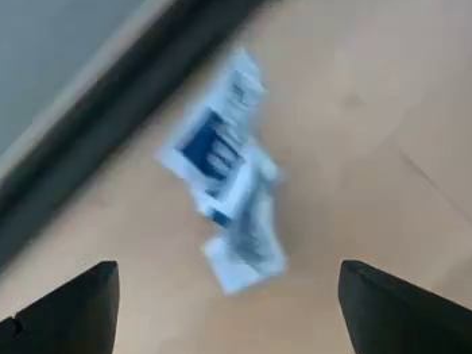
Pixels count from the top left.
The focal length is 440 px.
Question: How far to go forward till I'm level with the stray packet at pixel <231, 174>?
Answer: 4.1 cm in the pointing direction.

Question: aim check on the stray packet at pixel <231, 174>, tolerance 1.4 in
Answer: yes

